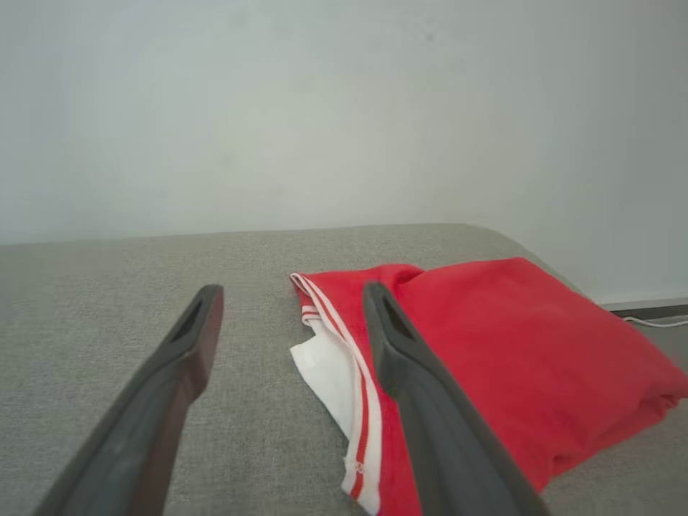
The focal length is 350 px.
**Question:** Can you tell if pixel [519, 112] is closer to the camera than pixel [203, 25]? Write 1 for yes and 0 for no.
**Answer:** 0

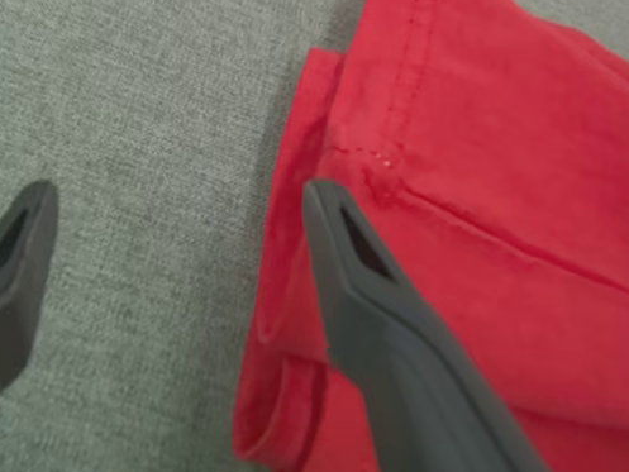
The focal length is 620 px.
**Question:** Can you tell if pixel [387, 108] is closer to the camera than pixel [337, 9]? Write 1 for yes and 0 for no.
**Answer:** 1

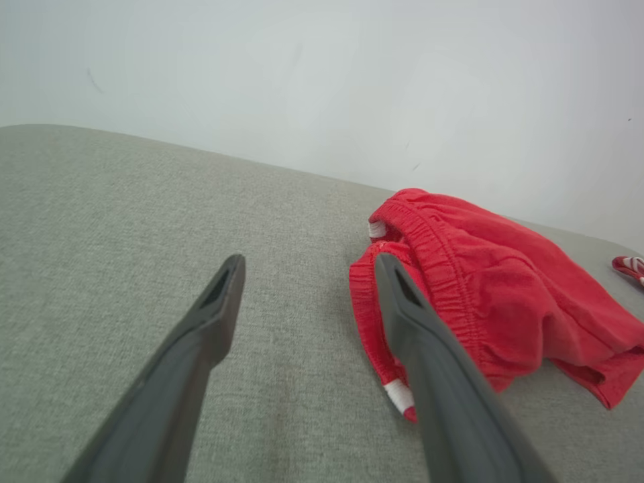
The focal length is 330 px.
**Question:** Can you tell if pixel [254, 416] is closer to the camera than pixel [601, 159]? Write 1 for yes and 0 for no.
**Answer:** 1

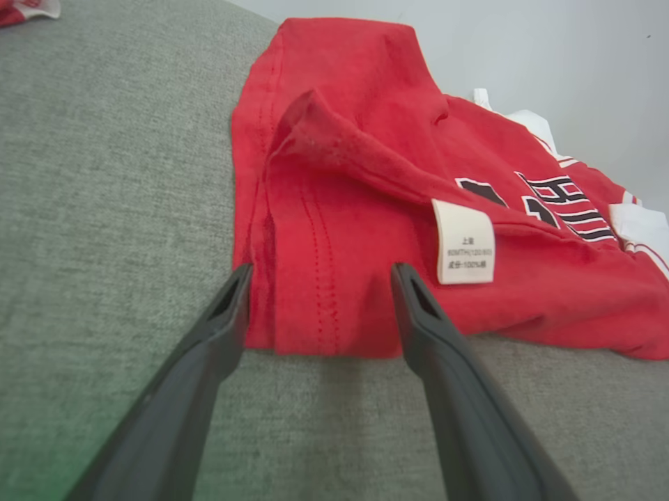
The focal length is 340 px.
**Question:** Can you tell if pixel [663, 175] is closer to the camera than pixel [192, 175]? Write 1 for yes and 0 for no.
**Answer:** 0

